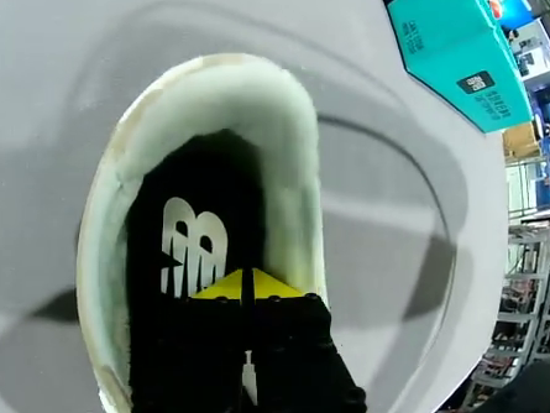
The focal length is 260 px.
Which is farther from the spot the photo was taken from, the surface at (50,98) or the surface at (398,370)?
surface at (398,370)
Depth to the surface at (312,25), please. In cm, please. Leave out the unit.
20.9
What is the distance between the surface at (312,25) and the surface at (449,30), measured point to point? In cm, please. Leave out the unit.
17.9
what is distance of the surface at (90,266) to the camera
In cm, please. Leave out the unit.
6.3
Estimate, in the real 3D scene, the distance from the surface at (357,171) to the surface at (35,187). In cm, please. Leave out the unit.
24.4
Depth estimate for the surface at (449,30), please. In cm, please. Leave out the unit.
20.7
